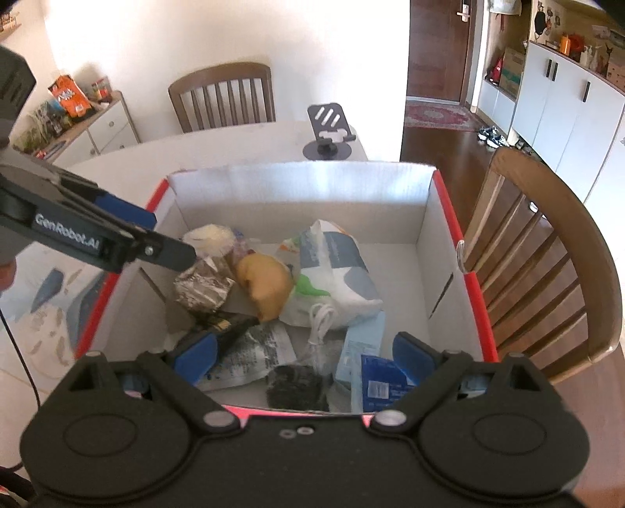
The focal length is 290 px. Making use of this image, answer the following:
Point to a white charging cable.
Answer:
(320, 324)

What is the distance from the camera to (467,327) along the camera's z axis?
173 millimetres

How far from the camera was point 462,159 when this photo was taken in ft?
5.761

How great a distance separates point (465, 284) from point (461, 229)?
139.7cm

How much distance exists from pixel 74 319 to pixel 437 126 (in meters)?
2.557

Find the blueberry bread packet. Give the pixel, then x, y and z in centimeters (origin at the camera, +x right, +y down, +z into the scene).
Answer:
(209, 236), at (-9.4, -3.0, 27.0)

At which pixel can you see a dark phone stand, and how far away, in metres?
(328, 133), 0.417 metres

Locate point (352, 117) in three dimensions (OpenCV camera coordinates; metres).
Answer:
(0.203, -0.665, 1.165)

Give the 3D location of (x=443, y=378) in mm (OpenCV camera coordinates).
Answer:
(39, 31, 72)

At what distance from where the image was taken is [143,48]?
0.836 m

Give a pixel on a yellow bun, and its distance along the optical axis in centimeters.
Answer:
(264,283), 25.7 centimeters

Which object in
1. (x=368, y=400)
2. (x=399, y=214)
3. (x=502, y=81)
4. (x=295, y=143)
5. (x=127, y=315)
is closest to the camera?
(x=368, y=400)

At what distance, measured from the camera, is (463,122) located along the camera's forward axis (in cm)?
210.4

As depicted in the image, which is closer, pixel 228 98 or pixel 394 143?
pixel 228 98

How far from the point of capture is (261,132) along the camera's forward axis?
1.772 ft

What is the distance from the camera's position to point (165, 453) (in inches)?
1.66

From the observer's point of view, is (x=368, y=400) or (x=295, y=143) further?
(x=295, y=143)

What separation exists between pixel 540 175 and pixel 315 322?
19.96 inches

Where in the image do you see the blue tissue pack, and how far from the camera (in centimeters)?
(377, 385), 19.4 centimeters

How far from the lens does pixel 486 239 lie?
130.9cm

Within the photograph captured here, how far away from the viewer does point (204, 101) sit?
3.520ft

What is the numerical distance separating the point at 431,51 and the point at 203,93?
88.25 inches
